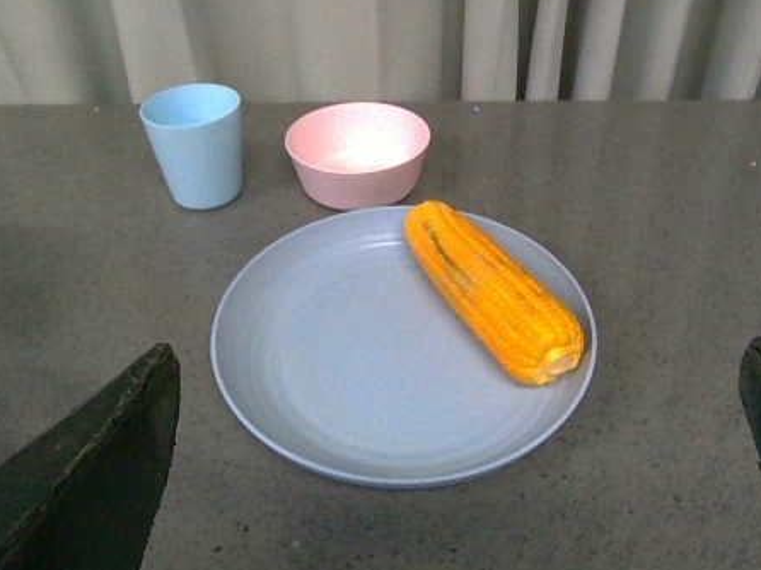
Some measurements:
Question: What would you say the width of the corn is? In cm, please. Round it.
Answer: Around 5 cm across.

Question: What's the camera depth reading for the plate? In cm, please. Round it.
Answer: I'd say 41 cm.

